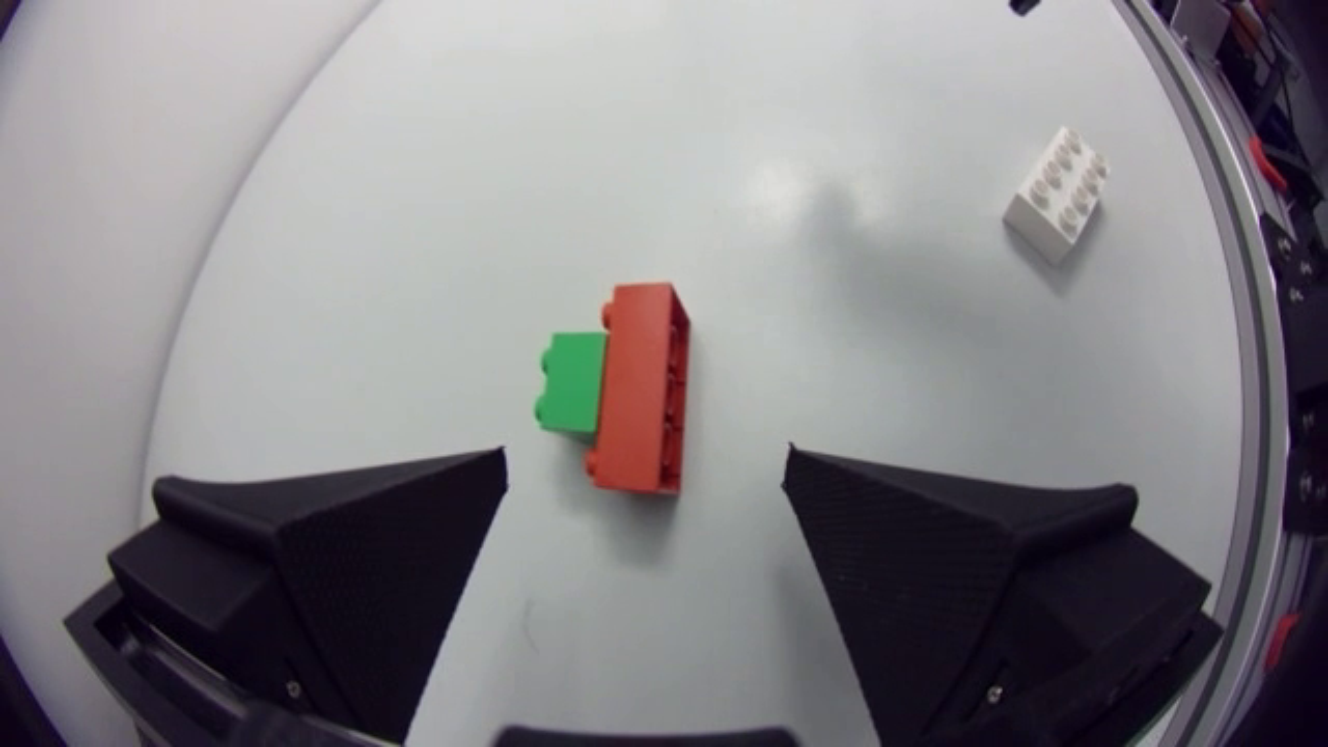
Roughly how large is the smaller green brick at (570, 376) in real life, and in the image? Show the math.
Physical size ≈ 3.1 cm
Edge pixels: (564, 431), (575, 332)
Size in pixels = √((575 - 564)² + (431 - 332)²) = 100 px
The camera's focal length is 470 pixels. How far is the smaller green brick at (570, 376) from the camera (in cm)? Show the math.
Distance = focal length × physical size / size in pixels = 470 × 3.1 / 100 = 14.6 cm
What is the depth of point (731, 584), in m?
0.14
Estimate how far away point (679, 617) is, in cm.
13.8
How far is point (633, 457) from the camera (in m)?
0.13
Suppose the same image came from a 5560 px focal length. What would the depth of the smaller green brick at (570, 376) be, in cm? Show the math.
Distance = focal length × physical size / size in pixels = 5560 × 3.1 / 100 = 172.4 cm
